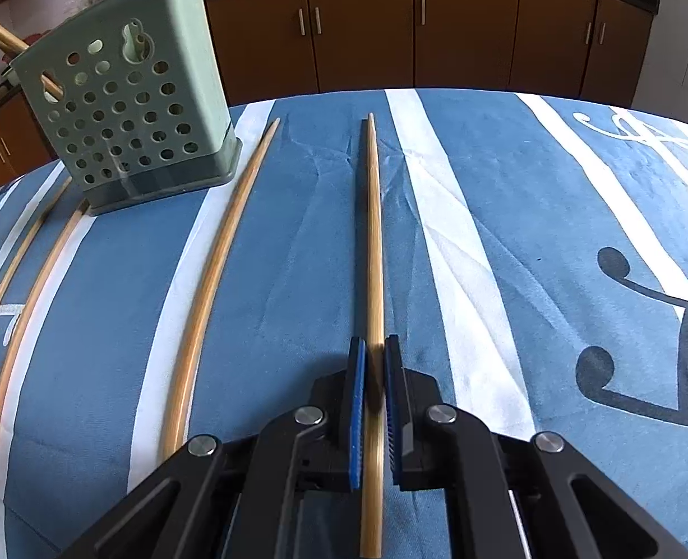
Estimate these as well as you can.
Input: Range to pixel [399, 404]?
Output: 8.6 centimetres, roughly.
Input: Range to pixel [610, 262]?
Output: 14.7 centimetres, roughly.
Input: Range to pixel [118, 437]?
Output: 11.8 centimetres, roughly.
Input: Range to pixel [600, 351]?
Output: 11.9 centimetres, roughly.
